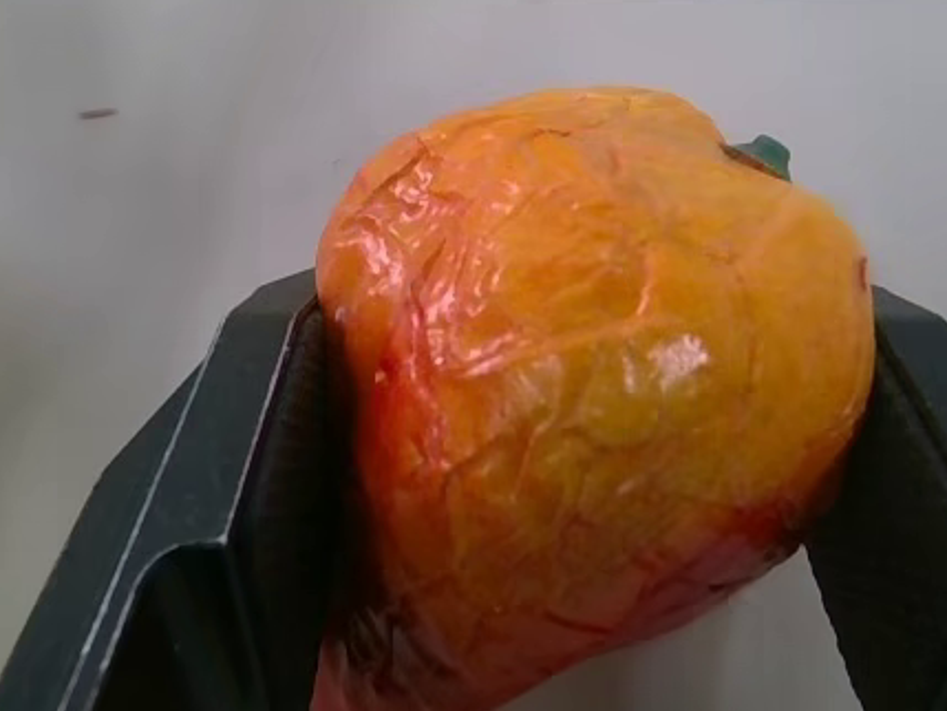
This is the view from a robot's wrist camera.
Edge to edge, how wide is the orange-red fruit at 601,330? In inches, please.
Somewhere near 1.6 inches.
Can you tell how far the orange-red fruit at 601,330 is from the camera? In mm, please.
Its depth is about 63 millimeters.
